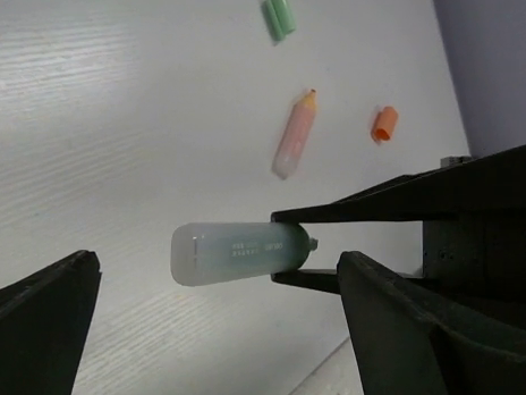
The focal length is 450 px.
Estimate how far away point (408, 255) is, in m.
0.575
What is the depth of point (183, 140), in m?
0.366
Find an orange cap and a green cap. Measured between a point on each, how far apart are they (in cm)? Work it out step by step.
Orange cap: at (384, 123), depth ≈ 53.5 cm
Green cap: at (279, 15), depth ≈ 43.3 cm
Difference in the image plane ≈ 16.2 cm
Depth difference = 53.5 - 43.3 = 10.2 cm
Total distance = sqrt(difference in the image plane^2 + depth difference^2) = sqrt(16.2^2 + 10.2^2) = 19.1 cm
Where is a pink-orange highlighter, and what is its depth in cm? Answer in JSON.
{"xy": [295, 134], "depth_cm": 43.8}
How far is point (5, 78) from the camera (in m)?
0.282
